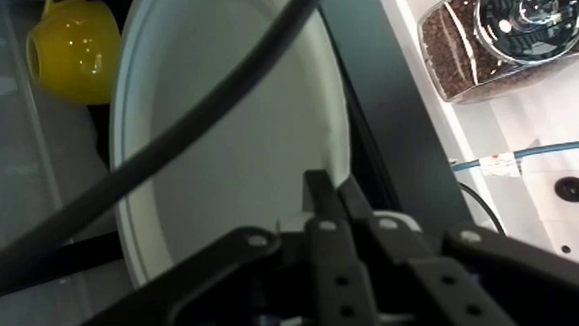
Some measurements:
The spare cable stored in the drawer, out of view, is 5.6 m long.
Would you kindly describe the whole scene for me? A black gripper reaches in from the bottom of the photo towards a large pale dish, with a dark cable crossing in front of it. There is a yellow cup at the upper left, and a clear container of brown contents sits on a white surface at the upper right. A blue cable with a white tag runs along the right side.
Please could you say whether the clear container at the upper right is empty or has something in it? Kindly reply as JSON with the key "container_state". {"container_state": "has something in it"}
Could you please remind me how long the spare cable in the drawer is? 5.6 m
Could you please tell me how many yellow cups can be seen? One yellow cup
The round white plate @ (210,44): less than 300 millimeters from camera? Yes.
